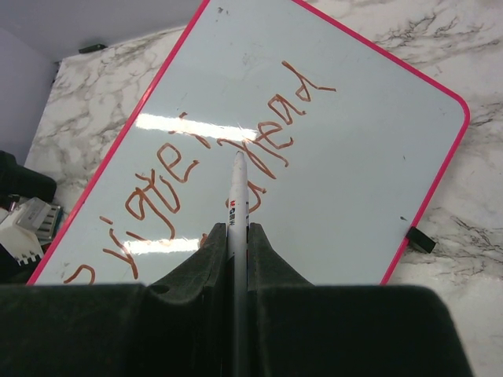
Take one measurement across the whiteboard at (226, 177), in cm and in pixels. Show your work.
Actual size ≈ 29.7 cm
Endpoints: (129, 119), (388, 276)
Apparent size = √((388 − 129)² + (276 − 119)²) = 303 px
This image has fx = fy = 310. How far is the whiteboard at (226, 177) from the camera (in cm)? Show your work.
Distance from the camera = focal length × actual size / apparent size = 310 × 29.7 / 303 = 30.4 cm
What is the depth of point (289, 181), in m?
0.304
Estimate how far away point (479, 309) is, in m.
0.291
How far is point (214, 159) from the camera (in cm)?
30.0
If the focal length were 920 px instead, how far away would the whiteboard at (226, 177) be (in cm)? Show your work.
Distance from the camera = focal length × actual size / apparent size = 920 × 29.7 / 303 = 90.2 cm
